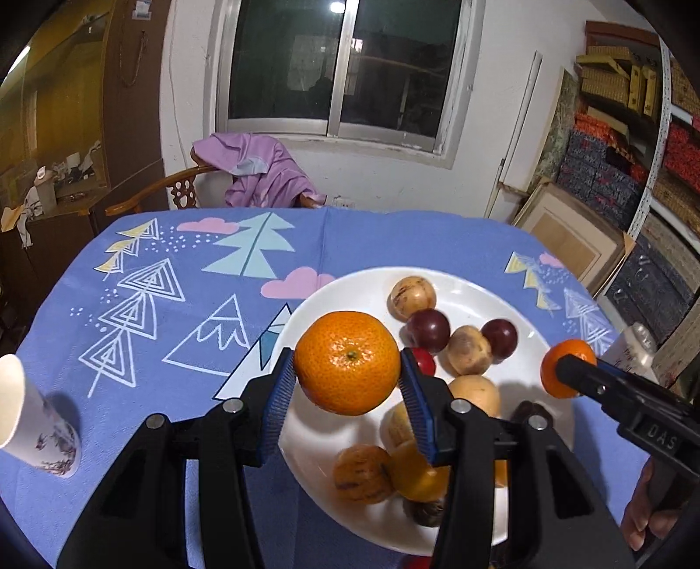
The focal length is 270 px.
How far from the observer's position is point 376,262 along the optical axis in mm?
323

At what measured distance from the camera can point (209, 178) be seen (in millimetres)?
1019

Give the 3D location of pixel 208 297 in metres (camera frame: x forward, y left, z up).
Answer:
(0.247, 0.139, -0.009)

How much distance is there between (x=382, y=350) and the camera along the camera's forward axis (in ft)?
0.34

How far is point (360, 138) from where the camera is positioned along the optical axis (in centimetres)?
113.5

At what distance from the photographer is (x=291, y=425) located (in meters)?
0.14

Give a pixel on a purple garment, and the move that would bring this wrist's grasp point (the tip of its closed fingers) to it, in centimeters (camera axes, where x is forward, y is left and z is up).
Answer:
[258, 175], offset (66.7, 28.6, 40.5)

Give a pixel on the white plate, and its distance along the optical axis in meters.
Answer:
(363, 289), 0.250 meters

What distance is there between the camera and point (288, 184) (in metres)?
0.76

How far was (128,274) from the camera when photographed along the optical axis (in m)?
0.25

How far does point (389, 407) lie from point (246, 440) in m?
0.14

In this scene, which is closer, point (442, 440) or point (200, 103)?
point (442, 440)

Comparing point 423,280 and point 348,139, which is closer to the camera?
point 423,280

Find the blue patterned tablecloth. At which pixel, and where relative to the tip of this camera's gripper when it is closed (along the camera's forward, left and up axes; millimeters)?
[175,272], offset (136, 196, 54)

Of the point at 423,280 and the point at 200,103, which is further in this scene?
the point at 200,103

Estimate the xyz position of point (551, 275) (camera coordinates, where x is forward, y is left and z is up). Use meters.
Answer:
(0.372, -0.363, 0.023)

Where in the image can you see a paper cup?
(31, 420)

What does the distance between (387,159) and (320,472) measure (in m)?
1.23

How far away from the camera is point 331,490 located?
4.48 inches

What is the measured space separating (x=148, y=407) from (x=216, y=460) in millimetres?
164

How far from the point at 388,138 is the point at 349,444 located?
1.30 metres
